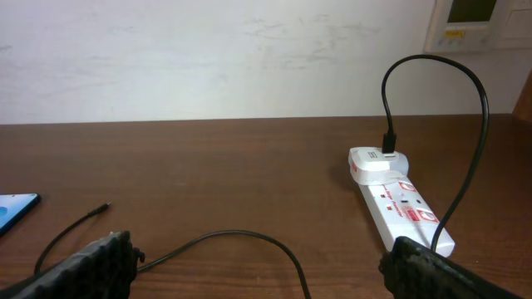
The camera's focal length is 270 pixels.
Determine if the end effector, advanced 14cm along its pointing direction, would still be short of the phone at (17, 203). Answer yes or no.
yes
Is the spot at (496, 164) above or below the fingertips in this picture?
above
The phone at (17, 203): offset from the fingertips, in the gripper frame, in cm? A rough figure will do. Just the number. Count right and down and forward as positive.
-34, 15, 23
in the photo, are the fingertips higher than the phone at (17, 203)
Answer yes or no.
no
